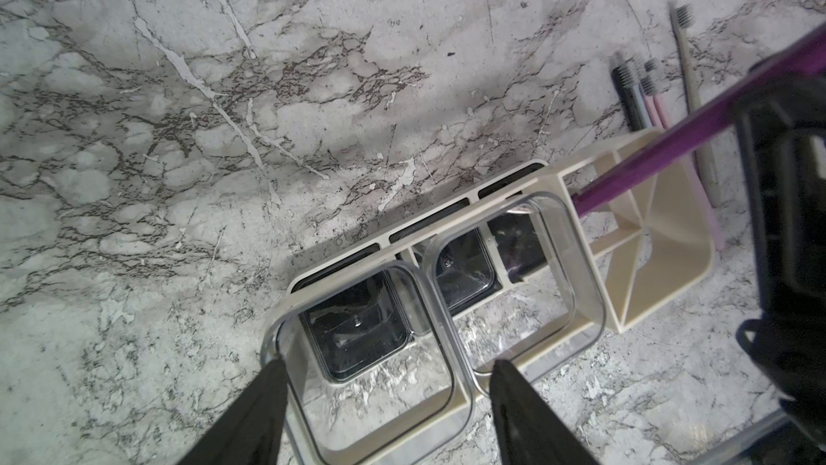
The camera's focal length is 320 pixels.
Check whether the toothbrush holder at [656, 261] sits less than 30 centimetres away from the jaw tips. Yes
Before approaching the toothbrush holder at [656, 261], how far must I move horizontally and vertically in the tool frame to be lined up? Right by 15.5 centimetres, down by 2.4 centimetres
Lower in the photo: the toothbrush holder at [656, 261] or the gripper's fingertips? The gripper's fingertips
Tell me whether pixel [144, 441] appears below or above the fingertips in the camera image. Below
